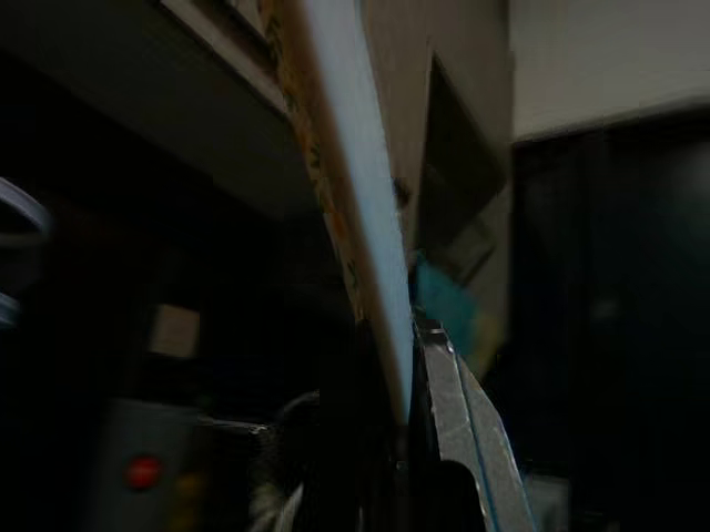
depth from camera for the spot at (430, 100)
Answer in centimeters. I'd estimate 87.7 cm.
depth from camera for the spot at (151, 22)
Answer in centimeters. I'd estimate 47.7 cm.
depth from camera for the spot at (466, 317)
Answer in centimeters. I'd estimate 95.2 cm.
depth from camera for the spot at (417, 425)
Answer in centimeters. I'd estimate 7.0 cm.
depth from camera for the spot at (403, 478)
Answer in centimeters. I'd estimate 6.8 cm.
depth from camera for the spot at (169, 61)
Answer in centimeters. I'd estimate 53.3 cm.
